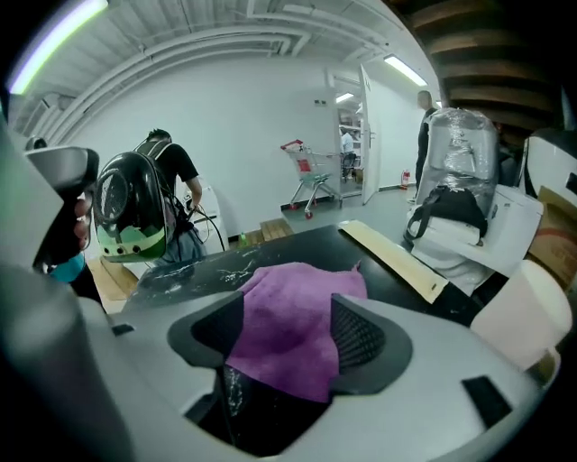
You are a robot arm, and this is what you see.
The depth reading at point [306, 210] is 158 centimetres.
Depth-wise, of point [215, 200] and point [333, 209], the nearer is point [215, 200].
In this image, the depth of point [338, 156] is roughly 183 centimetres.
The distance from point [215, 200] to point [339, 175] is 179 centimetres.
